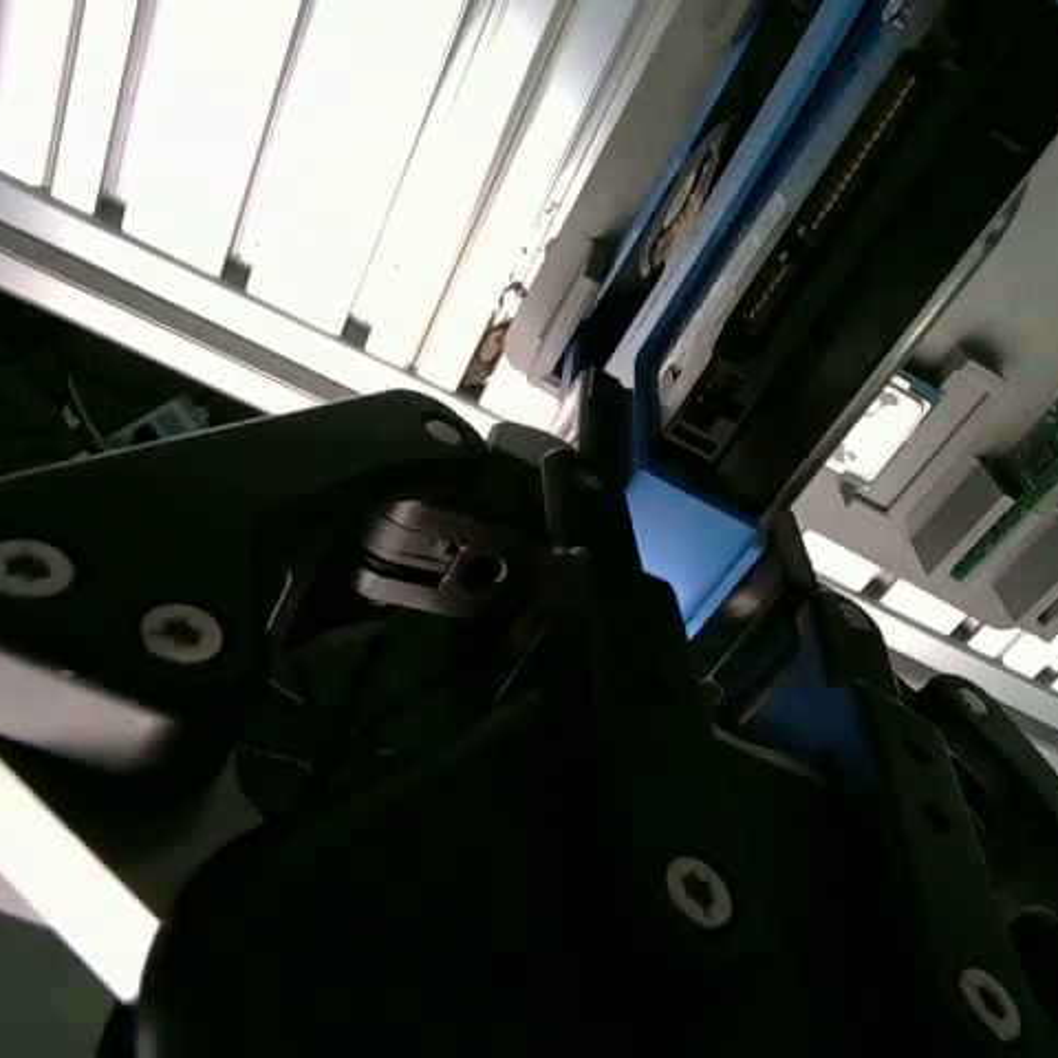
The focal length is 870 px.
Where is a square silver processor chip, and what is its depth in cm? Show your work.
Position in the image: (902, 406)
Edge pixels: (848, 476), (919, 384)
Size in pixels = √((919 - 848)² + (476 - 384)²) = 116 px
Real size ≈ 3.4 cm
Distance from the camera = focal length × real size / size in pixels = 870 × 3.4 / 116 = 25.5 cm
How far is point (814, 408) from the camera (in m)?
0.127
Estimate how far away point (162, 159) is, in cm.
25.3
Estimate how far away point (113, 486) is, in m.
0.078
